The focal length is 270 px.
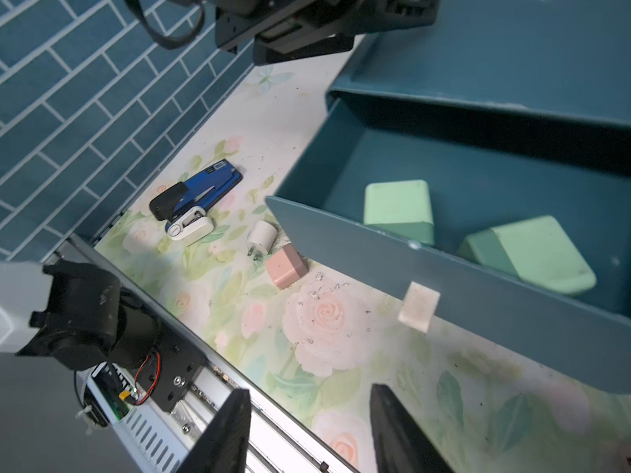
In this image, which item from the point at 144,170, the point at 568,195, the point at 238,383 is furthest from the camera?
the point at 144,170

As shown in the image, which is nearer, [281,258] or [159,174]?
[281,258]

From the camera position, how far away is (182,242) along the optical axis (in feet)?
1.361

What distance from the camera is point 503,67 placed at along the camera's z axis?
14.5 centimetres

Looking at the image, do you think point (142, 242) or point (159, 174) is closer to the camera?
point (142, 242)

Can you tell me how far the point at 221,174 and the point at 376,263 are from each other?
0.380 metres

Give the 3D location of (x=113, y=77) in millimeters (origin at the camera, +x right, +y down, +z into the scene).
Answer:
(-378, -276, 481)

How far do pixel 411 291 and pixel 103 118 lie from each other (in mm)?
620

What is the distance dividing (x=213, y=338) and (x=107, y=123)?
17.78 inches

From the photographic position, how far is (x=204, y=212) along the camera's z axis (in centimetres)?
44.3

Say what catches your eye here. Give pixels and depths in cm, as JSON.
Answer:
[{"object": "drawer", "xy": [515, 340], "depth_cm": 13.2}, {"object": "white plug", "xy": [262, 237], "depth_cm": 37.2}, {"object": "mat", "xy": [331, 319], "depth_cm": 32.7}, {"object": "pink plug", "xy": [284, 267], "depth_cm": 34.6}, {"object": "stapler", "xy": [195, 192], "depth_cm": 43.2}]

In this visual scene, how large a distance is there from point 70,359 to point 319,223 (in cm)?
30.1

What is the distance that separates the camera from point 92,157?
1.624 ft

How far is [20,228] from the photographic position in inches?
17.45

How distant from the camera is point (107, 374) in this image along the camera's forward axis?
1.144 ft

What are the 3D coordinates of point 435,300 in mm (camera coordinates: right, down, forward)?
(58, 29, 132)

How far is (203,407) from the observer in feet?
1.006

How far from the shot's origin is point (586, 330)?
0.100 metres
